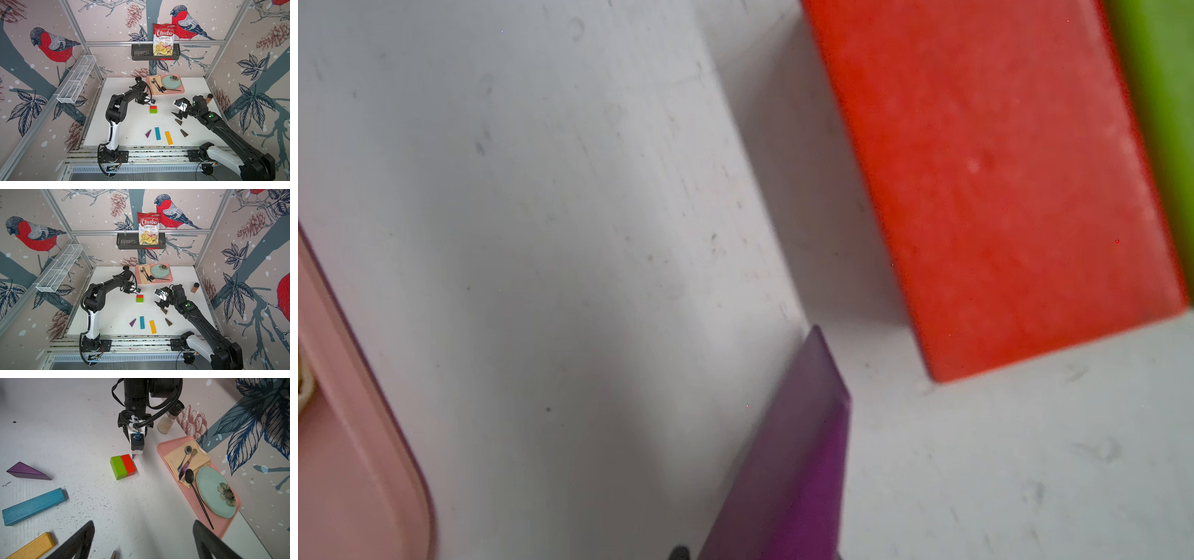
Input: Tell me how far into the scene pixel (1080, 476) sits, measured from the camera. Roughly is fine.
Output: ~8 cm
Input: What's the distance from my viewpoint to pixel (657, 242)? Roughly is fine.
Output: ~10 cm
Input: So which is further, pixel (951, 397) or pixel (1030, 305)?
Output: Pixel (951, 397)
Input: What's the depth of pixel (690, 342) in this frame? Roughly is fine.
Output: ~10 cm
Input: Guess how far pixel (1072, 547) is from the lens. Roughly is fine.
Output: ~9 cm
